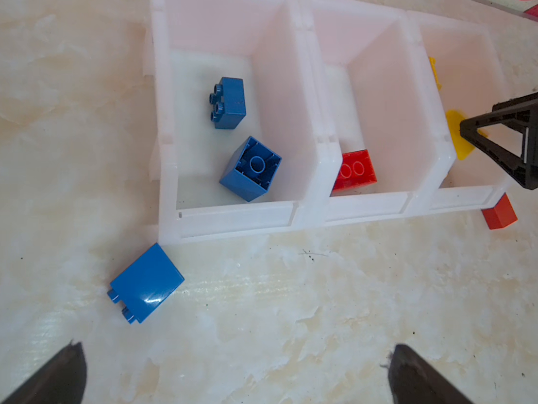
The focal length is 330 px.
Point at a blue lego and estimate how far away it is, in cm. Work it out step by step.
Location: (146, 289)
Opposite edges: (129, 266), (161, 303)
Size in the image = √((161 - 129)² + (303 - 266)²) = 49 px
True size ≈ 3.1 cm
Distance from the camera = focal length × true size / size in the image = 330 × 3.1 / 49 = 20.9 cm
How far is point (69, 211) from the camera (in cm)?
24.3
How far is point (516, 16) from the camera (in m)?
0.547
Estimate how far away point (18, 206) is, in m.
0.233
